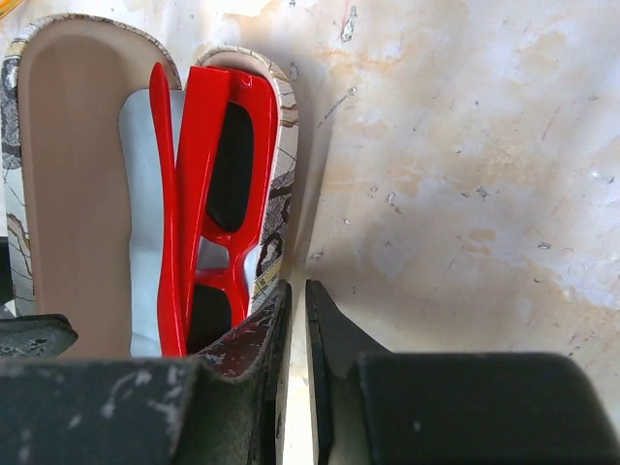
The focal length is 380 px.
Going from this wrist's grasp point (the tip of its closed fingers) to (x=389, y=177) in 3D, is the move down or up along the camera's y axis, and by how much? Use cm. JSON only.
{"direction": "up", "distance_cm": 3.9}

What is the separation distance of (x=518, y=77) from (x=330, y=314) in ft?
0.27

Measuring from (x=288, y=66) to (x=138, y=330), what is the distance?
130 mm

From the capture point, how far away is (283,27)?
0.446ft

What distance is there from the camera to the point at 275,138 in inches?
4.76

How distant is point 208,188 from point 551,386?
11.1 centimetres

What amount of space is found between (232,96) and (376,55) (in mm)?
48

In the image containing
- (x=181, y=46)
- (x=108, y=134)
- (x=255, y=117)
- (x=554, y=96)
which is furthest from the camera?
(x=181, y=46)

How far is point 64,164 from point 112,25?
0.158 ft

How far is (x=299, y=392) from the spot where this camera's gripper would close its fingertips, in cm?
5.5

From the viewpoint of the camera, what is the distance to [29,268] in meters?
0.12

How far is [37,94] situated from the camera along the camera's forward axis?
0.365 feet

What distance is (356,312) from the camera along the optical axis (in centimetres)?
14.4

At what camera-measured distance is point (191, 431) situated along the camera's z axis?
3.4cm

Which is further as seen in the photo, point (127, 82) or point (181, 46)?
point (181, 46)

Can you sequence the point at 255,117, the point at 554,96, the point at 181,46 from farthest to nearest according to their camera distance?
1. the point at 181,46
2. the point at 255,117
3. the point at 554,96

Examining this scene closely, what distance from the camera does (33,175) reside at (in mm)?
117

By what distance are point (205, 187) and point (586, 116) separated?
108 millimetres

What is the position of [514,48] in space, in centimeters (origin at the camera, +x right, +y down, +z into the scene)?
(5.4, -4.9, 9.9)

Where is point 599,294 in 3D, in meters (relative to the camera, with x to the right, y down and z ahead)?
(0.077, 0.016, 0.100)

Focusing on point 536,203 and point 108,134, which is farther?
point 108,134

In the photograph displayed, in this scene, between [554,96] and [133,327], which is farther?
[133,327]

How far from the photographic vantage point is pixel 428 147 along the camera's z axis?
0.382 ft

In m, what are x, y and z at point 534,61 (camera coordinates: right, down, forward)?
(0.058, -0.045, 0.097)

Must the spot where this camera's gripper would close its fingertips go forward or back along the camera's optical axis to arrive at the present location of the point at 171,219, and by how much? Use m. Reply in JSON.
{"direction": "back", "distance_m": 0.020}

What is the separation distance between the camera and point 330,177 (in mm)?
138

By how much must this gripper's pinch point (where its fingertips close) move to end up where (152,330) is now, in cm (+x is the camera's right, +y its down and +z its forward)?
(-6.5, 2.2, 1.7)
